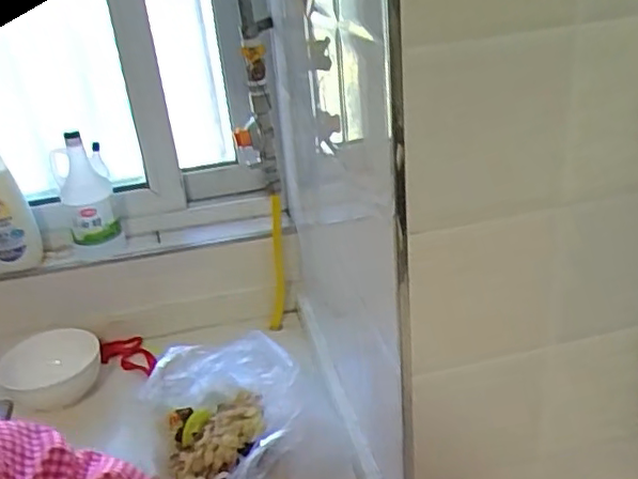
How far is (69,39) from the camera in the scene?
1.026 m

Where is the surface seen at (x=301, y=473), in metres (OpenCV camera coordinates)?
(-0.022, 0.301, 0.850)

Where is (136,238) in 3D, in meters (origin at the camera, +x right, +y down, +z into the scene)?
(-0.346, -0.001, 1.242)

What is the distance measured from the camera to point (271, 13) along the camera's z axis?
1012 mm

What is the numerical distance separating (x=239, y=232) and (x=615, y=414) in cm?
74.2

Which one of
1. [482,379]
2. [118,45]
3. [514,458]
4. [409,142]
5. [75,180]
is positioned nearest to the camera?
[409,142]

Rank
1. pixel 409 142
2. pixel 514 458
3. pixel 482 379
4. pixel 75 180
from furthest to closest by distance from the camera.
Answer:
pixel 75 180 → pixel 514 458 → pixel 482 379 → pixel 409 142

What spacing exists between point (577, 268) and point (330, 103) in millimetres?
655

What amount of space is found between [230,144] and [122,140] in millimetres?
250

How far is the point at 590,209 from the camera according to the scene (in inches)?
23.30

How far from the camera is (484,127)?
0.537 metres

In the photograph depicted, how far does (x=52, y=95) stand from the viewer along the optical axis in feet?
3.558

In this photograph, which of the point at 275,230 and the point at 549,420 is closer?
the point at 549,420

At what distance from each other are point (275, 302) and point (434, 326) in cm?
59.3

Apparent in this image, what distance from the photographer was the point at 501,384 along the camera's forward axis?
0.655 m

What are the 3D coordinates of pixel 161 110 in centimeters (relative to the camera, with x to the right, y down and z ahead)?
(-27.5, -22.5, 115.0)

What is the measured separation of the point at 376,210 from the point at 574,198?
2.088ft

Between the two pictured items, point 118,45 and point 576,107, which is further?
point 118,45

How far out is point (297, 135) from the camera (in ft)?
3.662

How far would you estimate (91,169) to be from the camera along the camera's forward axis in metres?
1.174

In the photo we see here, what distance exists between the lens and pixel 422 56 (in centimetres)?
50.4

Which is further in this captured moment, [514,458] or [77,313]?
[77,313]

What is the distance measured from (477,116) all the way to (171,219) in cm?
83.5
